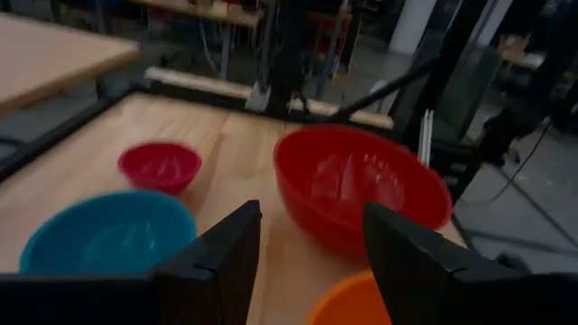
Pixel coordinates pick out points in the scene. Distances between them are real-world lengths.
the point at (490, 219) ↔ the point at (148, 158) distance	2.251 meters.
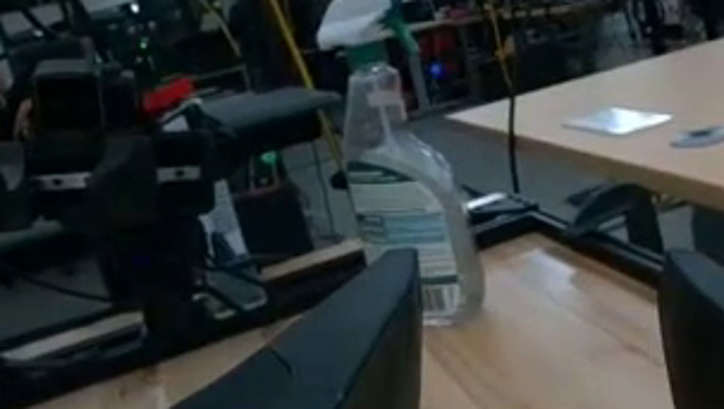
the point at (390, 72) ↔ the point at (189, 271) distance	0.266 meters.
